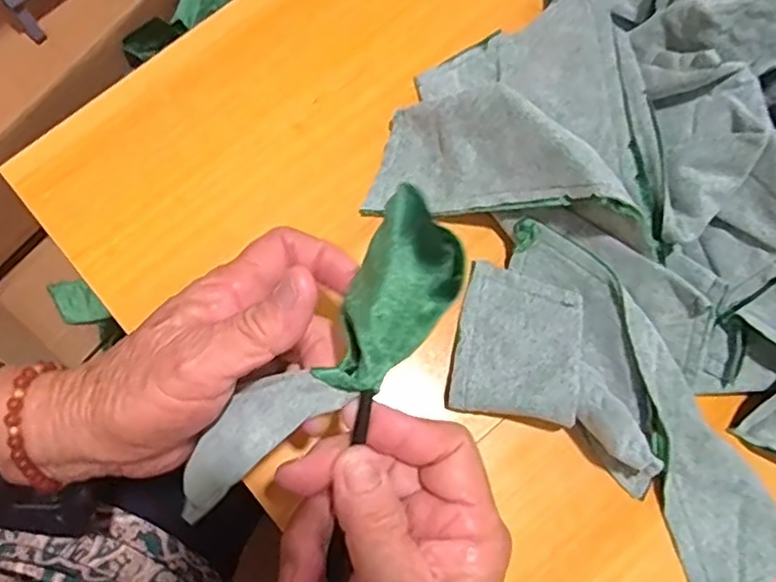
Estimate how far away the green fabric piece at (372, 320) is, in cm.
25.4
